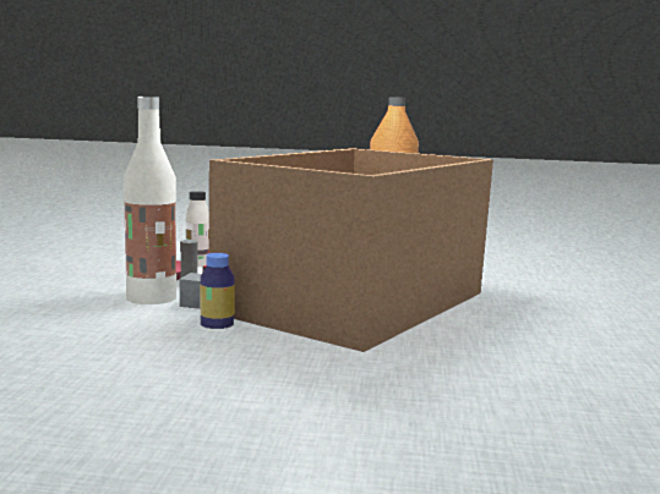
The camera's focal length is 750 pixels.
(1) Can you see whether the bottle at (217, 292) or the cylinder at (189, 257) is farther from the camera?
Solution: The cylinder lies farther out.
(2) Depth comparison between point (641, 232) and point (295, 246): which is farther?
Solution: Probably point (641, 232).
(3) How far does point (450, 215) lie from the point of view of this shot?
Solution: 1097 millimeters or so.
(4) Which object has the greater depth, point (431, 174) or point (197, 231)?
Solution: I'd go with point (197, 231).
(5) What is the Euclidean distance between point (424, 274) and the bottle at (217, 292)?
Solution: I'd say 289 millimeters.
(6) What's the straight distance from the cylinder at (189, 257) over to point (431, 174)?
Solution: 419 millimeters or so.
(7) What depth does the camera see point (424, 274) at?
Solution: Point (424, 274) sits about 1053 millimeters away.
(8) Depth reading at point (508, 195)?
Solution: That's 2563 millimeters.
